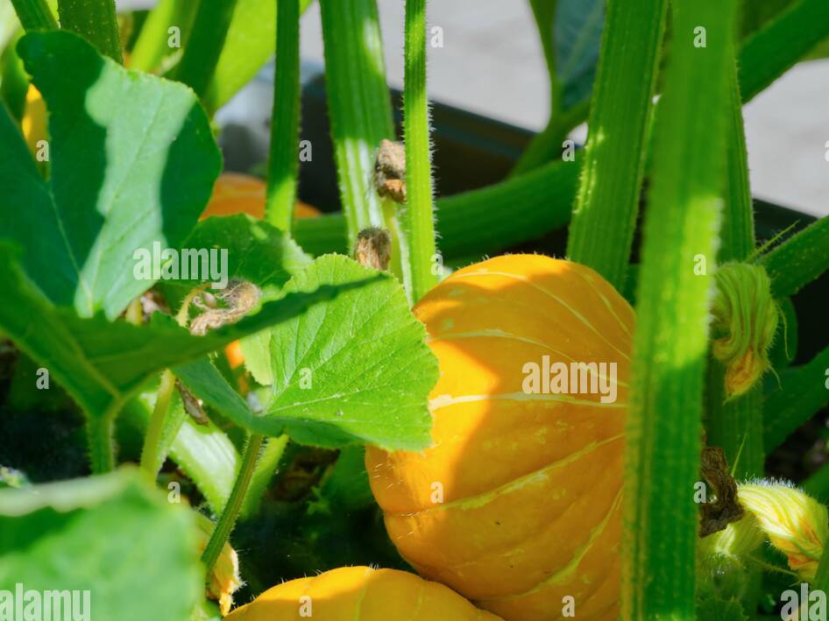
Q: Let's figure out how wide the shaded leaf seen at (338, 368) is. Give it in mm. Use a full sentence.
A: The breadth of the shaded leaf seen at (338, 368) is about 106mm.
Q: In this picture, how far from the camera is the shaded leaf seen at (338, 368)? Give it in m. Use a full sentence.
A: The camera sees the shaded leaf seen at (338, 368) at a depth of 0.903m.
